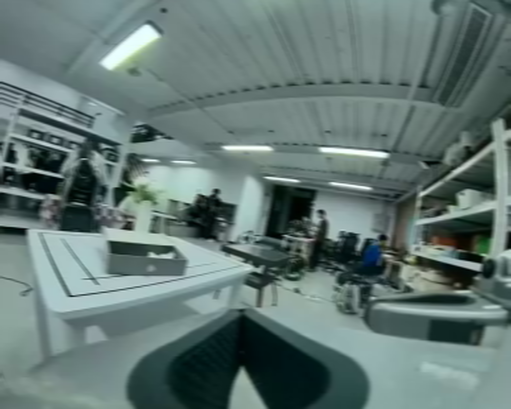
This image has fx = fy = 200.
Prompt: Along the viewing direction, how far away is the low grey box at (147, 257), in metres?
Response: The low grey box at (147, 257) sits about 0.49 m away.

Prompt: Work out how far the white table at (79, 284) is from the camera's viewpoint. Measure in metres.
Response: It's 0.32 m away.

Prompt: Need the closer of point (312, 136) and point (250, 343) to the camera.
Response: The closer one is point (250, 343).

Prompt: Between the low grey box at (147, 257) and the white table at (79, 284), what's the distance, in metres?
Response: Straight line: 0.19 m.

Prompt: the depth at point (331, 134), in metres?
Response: Roughly 3.48 m from the viewpoint.

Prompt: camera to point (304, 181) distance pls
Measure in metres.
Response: Close to 4.85 m.

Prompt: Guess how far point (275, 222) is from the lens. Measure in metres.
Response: Approximately 4.76 m.

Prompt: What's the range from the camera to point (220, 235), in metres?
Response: Point (220, 235) sits about 4.44 m away.

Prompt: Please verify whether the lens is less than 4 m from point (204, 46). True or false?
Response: true

